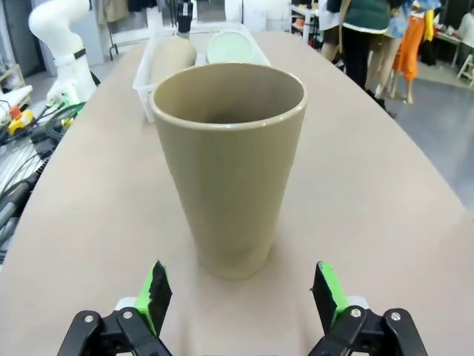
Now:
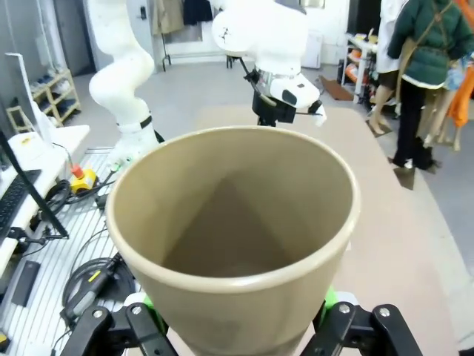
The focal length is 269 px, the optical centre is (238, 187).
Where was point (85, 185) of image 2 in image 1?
[22, 123]
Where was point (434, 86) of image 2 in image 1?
[376, 31]
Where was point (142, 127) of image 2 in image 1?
[76, 58]
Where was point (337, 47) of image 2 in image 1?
[282, 21]
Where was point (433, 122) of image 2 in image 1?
[382, 73]
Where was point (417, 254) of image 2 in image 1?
[367, 108]
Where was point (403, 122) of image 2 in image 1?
[349, 70]
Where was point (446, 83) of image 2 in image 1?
[389, 31]
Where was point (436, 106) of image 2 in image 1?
[382, 55]
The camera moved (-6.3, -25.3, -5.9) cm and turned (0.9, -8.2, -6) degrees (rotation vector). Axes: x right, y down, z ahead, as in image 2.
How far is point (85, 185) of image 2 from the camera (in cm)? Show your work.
Same point in image 1: (22, 123)
Lens distortion: too large to triangulate
Estimated depth ≈ 79.8 cm
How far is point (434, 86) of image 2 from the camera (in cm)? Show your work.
Same point in image 1: (376, 31)
Lens distortion: too large to triangulate
Estimated depth ≈ 132.5 cm
